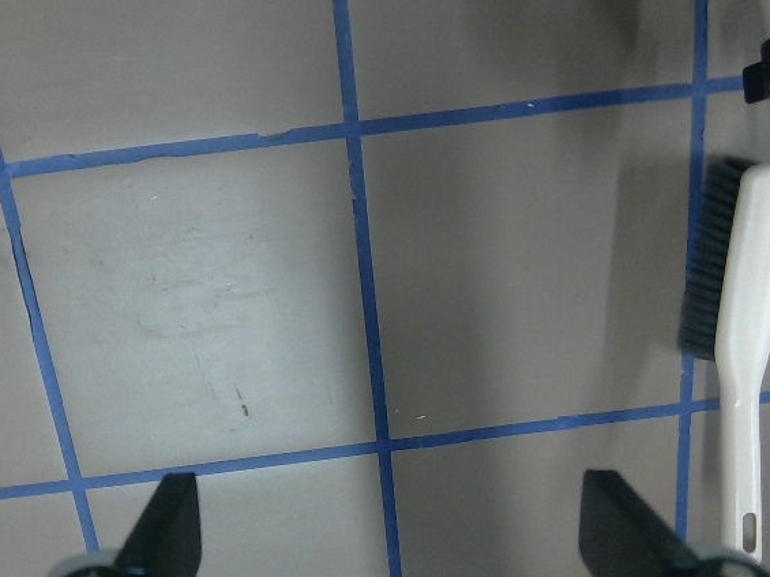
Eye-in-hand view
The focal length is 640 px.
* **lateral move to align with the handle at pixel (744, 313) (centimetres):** right: 24.9
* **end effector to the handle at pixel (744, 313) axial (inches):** 10.8
